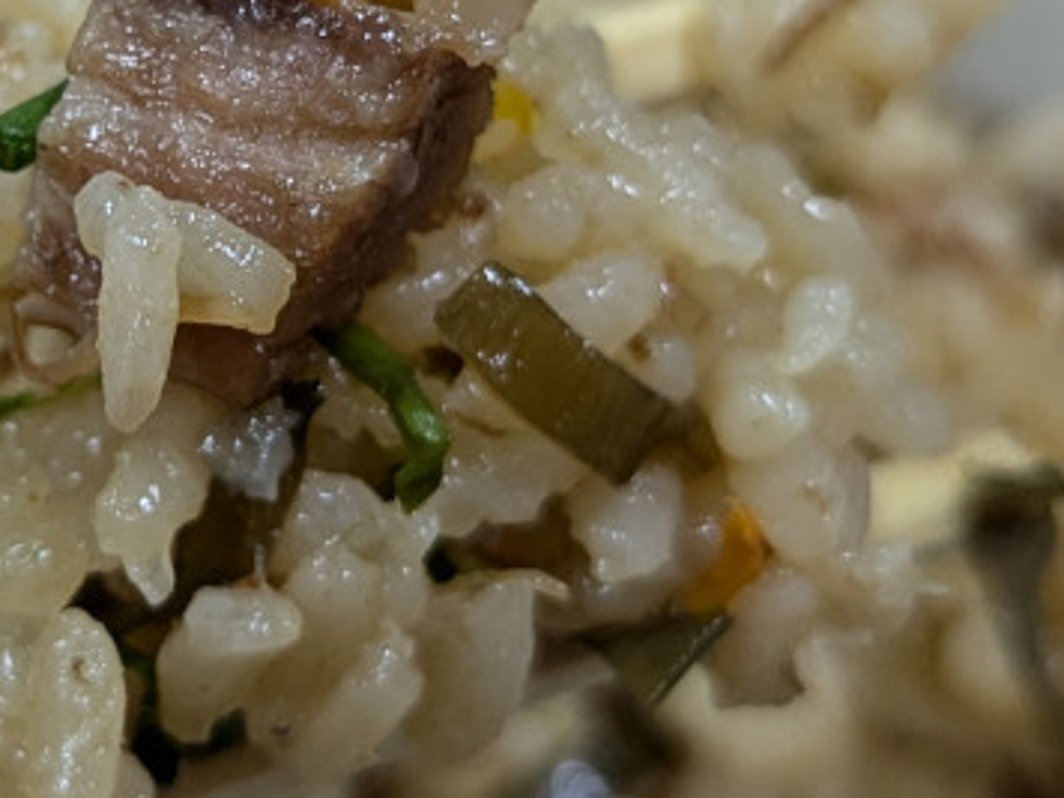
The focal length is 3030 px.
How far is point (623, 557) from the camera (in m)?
0.111
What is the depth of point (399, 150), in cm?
10.3
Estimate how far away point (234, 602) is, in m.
0.107
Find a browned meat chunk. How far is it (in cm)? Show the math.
Location: (249, 141)
Endpoints: (34, 183), (488, 100)
Size in the image = √((488 - 34)² + (183 - 100)²) = 462 px
True size ≈ 1.6 cm
Distance from the camera = focal length · true size / size in the image = 3030 · 1.6 / 462 = 10.5 cm
